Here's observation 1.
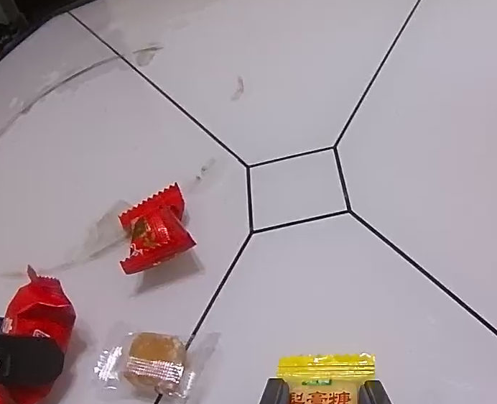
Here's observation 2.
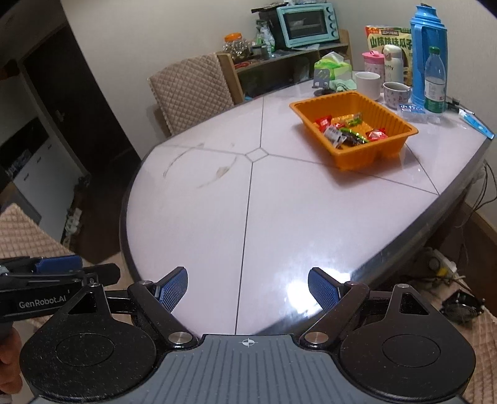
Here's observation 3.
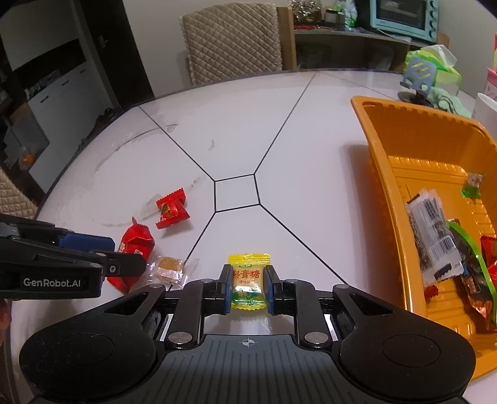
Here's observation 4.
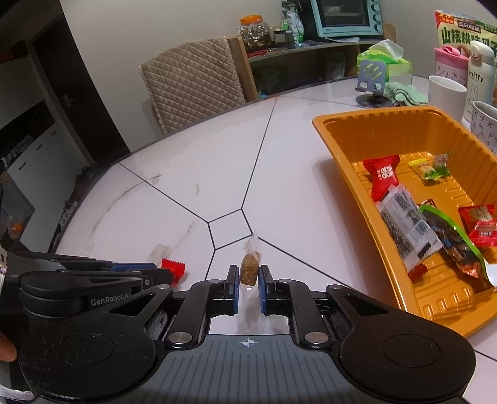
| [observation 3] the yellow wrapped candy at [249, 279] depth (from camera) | 5.4 inches |
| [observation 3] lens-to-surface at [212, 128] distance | 13.3 inches |
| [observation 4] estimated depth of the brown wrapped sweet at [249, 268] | 5.5 inches |
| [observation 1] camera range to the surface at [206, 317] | 8.6 inches |
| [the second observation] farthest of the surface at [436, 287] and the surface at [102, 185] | the surface at [102, 185] |
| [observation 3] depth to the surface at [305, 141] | 11.2 inches |
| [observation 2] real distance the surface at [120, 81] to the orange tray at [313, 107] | 52.1 inches |
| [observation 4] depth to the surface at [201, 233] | 10.9 inches |
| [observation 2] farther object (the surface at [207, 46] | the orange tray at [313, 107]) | the surface at [207, 46] |
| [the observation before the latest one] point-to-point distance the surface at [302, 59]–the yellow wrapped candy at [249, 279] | 51.9 inches |
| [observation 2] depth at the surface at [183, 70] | 44.6 inches |
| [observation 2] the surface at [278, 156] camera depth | 20.8 inches |
